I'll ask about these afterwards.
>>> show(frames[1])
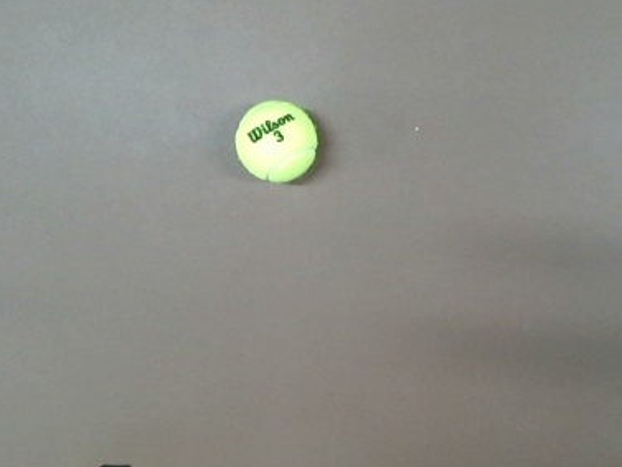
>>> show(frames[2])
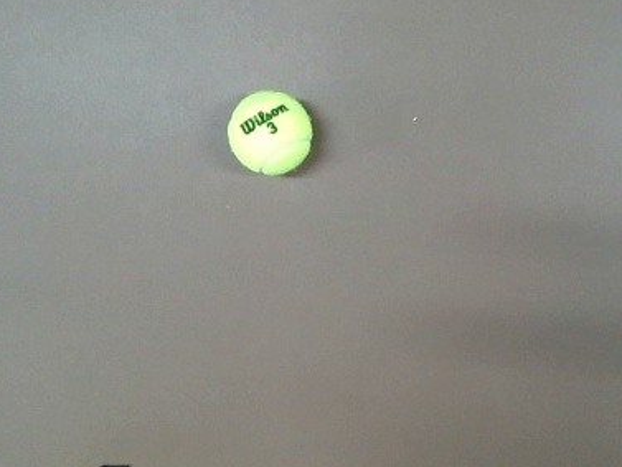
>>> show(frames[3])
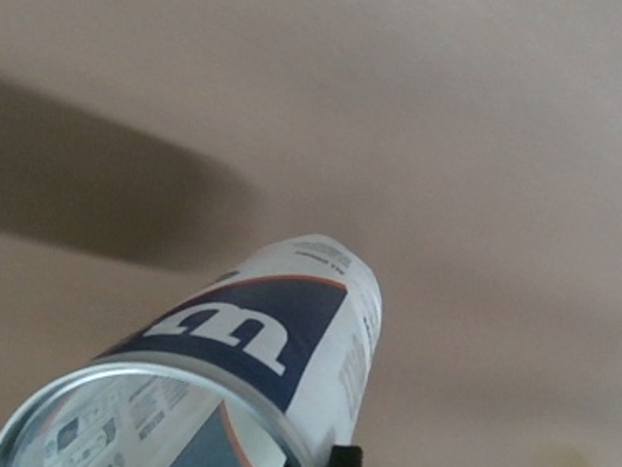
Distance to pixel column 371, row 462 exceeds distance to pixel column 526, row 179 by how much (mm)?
127
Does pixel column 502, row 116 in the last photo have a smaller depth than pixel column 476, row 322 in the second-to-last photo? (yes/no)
Yes
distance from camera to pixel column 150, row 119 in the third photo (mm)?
341
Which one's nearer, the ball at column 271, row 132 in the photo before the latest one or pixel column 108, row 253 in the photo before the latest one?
ball at column 271, row 132 in the photo before the latest one
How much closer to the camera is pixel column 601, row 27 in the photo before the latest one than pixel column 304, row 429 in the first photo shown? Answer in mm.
90
